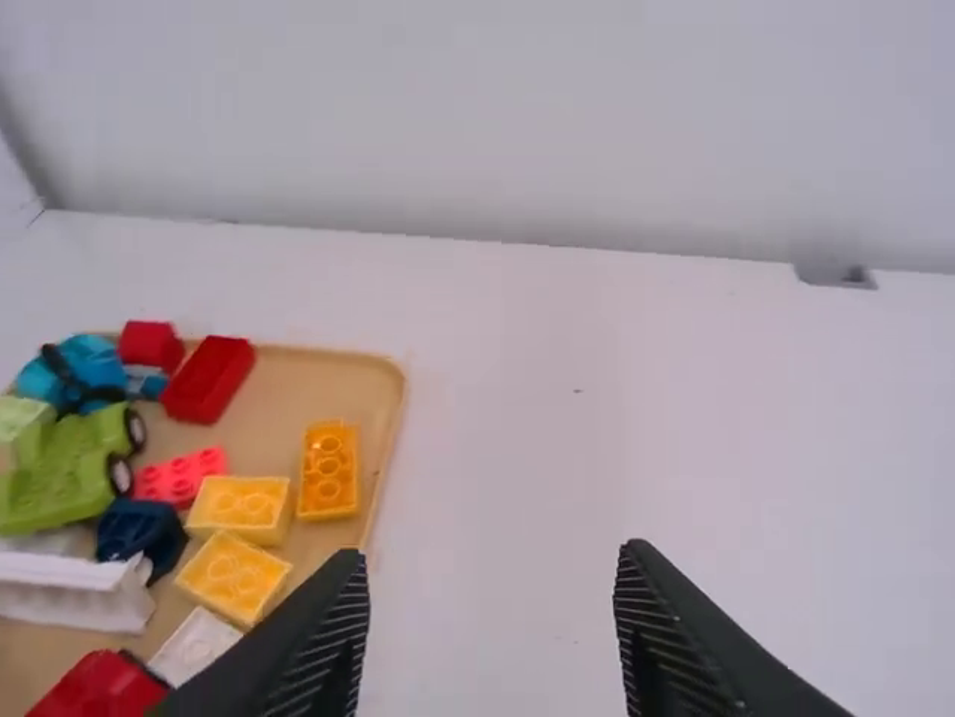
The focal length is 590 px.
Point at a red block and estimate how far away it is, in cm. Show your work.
Position in the image: (206, 381)
Opposite edges: (181, 420), (235, 337)
Size in the image = √((235 − 181)² + (420 − 337)²) = 99 px
Real size ≈ 6.5 cm
Depth = focal length × real size ÷ size in the image = 590 × 6.5 ÷ 99 = 38.7 cm
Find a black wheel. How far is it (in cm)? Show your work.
Position in the image: (135, 424)
Opposite edges: (129, 408), (142, 450)
Size in the image = √((142 − 129)² + (450 − 408)²) = 44 px
Real size ≈ 2.8 cm
Depth = focal length × real size ÷ size in the image = 590 × 2.8 ÷ 44 = 37.5 cm
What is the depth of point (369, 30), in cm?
45.5
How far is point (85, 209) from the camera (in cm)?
59.6
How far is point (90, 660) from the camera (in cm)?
24.2
